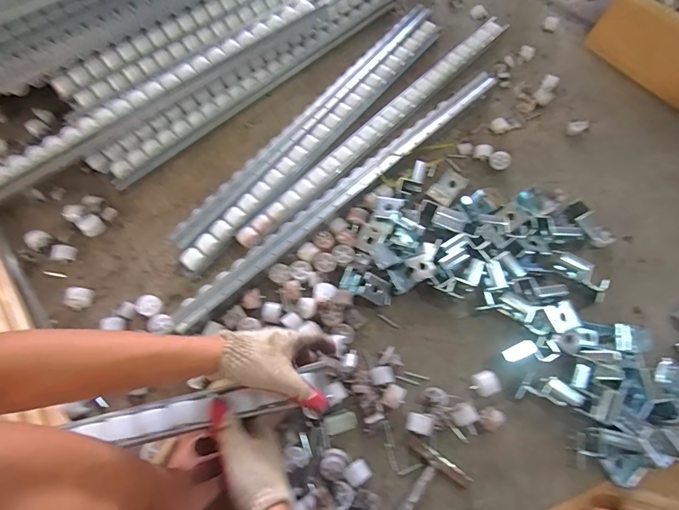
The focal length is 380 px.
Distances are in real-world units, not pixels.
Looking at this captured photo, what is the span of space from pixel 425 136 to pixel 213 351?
0.593 meters

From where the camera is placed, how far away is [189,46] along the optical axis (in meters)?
0.844

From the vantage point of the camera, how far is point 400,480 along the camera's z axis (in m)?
0.564

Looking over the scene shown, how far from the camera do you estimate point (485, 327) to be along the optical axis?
655 mm

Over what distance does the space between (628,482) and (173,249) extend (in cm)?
83.7

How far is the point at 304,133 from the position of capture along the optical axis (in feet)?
2.557

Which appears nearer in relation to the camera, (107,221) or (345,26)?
(107,221)

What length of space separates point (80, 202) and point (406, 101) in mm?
703

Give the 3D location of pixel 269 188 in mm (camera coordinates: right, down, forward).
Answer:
(-136, -128, 730)

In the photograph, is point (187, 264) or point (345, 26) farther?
point (345, 26)

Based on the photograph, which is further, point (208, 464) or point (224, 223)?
point (224, 223)

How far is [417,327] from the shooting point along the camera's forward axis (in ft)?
2.179

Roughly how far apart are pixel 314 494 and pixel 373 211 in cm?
48.1

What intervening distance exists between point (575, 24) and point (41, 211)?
1.320m

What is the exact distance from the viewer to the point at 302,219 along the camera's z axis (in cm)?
70.2

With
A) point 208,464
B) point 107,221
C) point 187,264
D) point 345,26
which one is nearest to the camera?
point 208,464

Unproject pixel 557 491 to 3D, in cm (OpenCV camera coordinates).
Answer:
(32.1, 34.7, 55.3)

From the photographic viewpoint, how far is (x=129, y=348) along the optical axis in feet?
1.225

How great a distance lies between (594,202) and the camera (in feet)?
2.458

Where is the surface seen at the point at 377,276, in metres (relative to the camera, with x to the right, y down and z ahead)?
(0.068, 0.038, 0.675)

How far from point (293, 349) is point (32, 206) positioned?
675mm

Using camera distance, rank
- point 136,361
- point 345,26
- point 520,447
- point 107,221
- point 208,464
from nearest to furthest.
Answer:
point 136,361 < point 208,464 < point 520,447 < point 107,221 < point 345,26

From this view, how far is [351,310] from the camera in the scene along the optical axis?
25.97 inches
